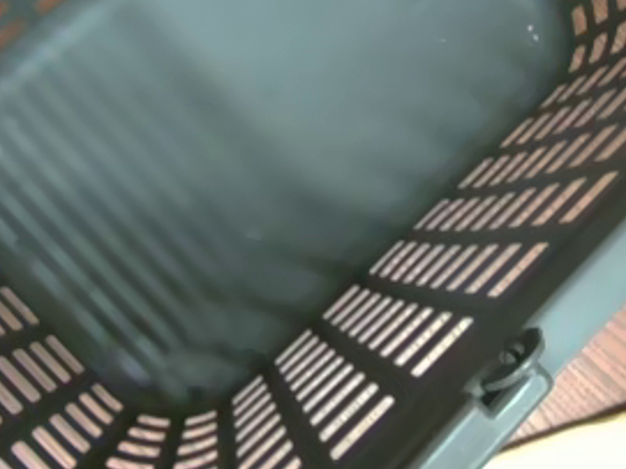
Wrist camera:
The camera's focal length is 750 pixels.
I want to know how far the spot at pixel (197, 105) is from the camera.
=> about 0.456 metres
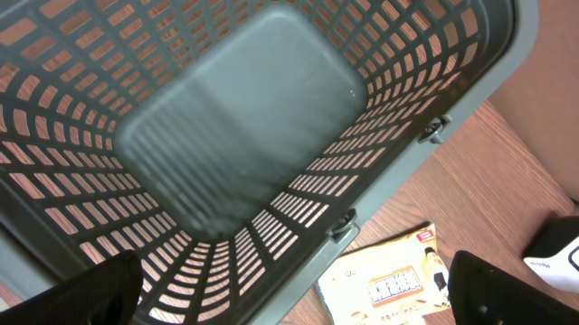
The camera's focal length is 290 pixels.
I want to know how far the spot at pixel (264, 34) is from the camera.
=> about 0.472 metres
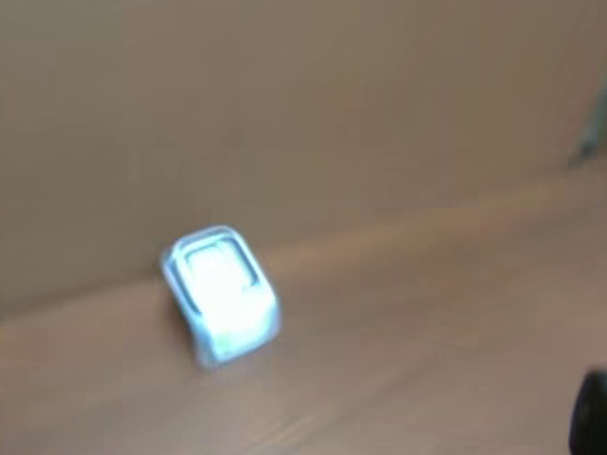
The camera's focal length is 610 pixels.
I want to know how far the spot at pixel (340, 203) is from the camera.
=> about 0.893 metres
